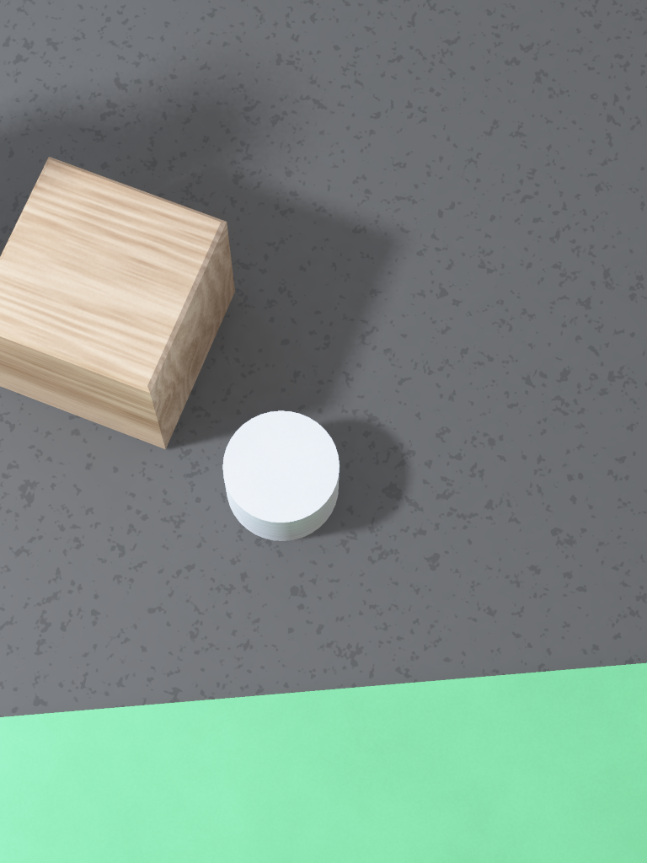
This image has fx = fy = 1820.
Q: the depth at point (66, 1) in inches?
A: 25.6
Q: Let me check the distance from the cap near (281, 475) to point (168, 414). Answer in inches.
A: 1.7
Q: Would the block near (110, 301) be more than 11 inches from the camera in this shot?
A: Yes.
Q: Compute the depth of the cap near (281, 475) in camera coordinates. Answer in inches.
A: 22.5
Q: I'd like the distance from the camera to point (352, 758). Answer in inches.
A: 22.3
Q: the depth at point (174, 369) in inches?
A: 22.3
